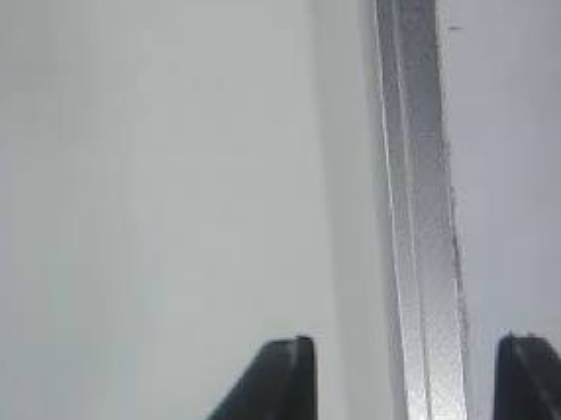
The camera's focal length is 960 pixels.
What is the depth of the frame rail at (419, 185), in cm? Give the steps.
Real size ≈ 2.0 cm
Opposite edges: (389, 188), (450, 183)
Size in pixels = √((450 - 389)² + (188 - 183)²) = 61 px
Distance = focal length · real size / size in pixels = 960 · 2.0 / 61 = 31.5 cm
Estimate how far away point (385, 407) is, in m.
0.329
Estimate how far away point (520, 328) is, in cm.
32.7
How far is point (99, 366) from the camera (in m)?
0.320
